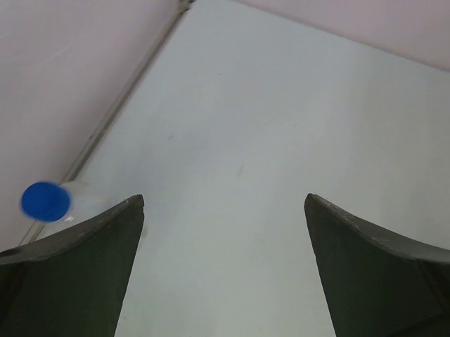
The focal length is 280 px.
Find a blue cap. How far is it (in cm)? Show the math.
Pixel: (46, 201)
Opposite edges: (38, 219), (53, 182)
Apparent span = sqrt((53 - 38)^2 + (219 - 182)^2) = 40 px
Physical span: about 2.9 cm
Depth = focal length * physical span / apparent span = 280 * 2.9 / 40 = 20.3 cm
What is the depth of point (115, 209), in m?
0.126
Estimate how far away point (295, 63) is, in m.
0.573
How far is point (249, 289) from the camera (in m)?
0.411
